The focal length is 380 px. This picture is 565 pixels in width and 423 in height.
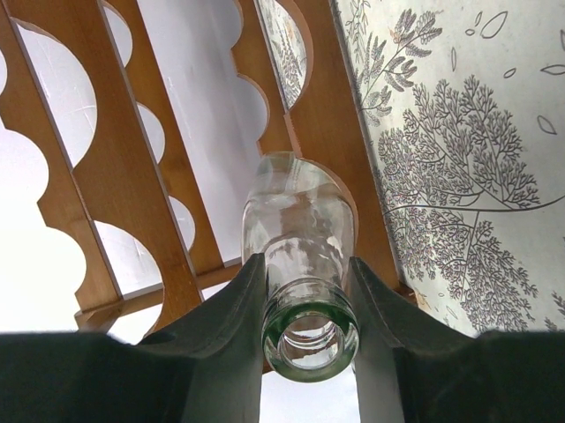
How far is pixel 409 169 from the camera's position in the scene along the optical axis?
6.98 inches

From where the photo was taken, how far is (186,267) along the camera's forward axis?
20.4 cm

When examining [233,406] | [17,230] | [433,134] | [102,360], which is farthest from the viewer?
[17,230]

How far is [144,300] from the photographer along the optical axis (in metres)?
0.41

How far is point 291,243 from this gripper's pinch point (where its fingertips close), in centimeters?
1.5

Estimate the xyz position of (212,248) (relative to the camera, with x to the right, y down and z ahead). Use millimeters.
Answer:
(-74, 40, 414)

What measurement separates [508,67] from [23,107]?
40.9cm

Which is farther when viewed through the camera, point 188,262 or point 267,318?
point 188,262

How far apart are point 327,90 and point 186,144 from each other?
0.933ft

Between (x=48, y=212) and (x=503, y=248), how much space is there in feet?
1.30

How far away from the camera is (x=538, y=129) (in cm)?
9.6

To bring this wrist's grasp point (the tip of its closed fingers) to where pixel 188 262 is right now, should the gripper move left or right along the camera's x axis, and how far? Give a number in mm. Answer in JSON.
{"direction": "left", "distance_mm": 61}

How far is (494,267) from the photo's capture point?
133 millimetres

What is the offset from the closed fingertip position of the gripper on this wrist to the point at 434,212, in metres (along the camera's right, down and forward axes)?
(0.056, -0.020, 0.016)

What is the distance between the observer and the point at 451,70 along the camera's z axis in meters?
0.12

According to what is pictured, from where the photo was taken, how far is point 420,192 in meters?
0.17

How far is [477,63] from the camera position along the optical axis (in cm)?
11.1

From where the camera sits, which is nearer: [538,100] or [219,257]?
[538,100]

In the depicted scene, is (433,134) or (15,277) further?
(15,277)

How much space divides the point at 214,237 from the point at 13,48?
0.25 meters

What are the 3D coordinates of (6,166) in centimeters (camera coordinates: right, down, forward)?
(-30.1, -5.0, 44.5)

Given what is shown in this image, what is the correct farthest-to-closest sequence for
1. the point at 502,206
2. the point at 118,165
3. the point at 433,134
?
the point at 118,165
the point at 433,134
the point at 502,206

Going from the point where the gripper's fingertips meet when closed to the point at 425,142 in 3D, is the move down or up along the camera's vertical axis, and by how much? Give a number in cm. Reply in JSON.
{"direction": "up", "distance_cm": 5.0}

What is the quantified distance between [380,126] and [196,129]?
12.05 inches

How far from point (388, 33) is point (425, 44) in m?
0.03

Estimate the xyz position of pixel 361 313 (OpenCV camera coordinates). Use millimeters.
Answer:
(23, 29, 107)

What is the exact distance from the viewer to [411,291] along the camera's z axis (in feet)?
0.72
